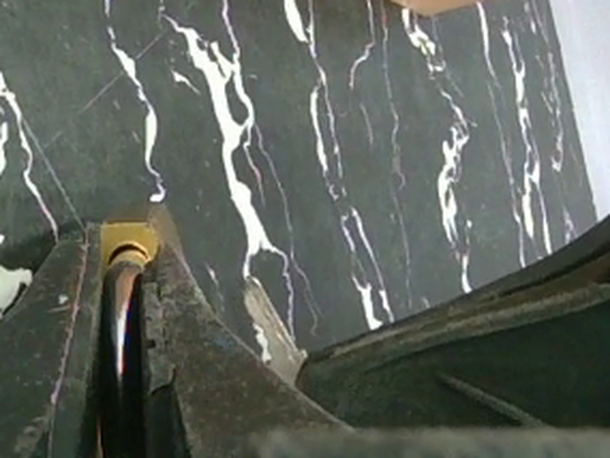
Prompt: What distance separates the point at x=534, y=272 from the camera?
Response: 23.7 centimetres

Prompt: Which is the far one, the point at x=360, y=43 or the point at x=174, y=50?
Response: the point at x=360, y=43

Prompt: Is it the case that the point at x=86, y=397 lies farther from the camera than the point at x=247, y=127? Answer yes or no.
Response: no

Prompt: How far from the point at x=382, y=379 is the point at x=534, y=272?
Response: 4.5 centimetres

